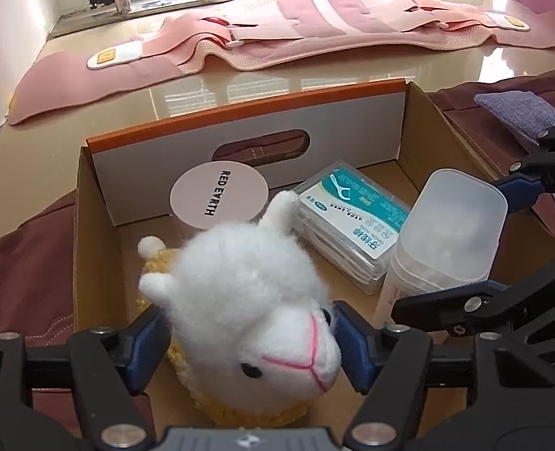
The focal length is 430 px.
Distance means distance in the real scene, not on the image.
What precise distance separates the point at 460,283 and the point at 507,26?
1.745ft

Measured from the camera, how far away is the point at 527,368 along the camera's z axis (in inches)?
3.07

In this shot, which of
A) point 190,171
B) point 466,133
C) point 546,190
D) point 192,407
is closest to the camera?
point 546,190

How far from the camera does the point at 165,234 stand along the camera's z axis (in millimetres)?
271

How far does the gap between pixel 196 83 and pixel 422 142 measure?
24.1cm

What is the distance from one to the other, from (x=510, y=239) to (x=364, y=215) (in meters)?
0.087

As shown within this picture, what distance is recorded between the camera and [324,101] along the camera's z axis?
0.874ft

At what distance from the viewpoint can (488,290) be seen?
0.454 feet

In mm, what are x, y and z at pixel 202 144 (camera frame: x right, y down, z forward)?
(-46, -49, 259)

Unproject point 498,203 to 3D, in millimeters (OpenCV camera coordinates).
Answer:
(103, -9, 182)

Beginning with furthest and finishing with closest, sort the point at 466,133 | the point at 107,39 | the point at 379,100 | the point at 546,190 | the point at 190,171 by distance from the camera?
1. the point at 107,39
2. the point at 466,133
3. the point at 379,100
4. the point at 190,171
5. the point at 546,190

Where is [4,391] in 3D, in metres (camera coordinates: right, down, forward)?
(-0.051, 0.032, 0.065)

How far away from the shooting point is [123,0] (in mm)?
538

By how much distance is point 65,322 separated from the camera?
22.7 centimetres

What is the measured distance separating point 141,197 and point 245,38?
10.63 inches

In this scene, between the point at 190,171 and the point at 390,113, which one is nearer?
the point at 190,171

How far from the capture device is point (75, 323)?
0.154m

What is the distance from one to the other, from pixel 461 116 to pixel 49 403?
0.379 meters

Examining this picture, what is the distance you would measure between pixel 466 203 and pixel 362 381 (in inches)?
4.56

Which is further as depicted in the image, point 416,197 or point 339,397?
point 416,197

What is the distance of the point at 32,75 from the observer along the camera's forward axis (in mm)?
434

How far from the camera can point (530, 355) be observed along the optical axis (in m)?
0.082
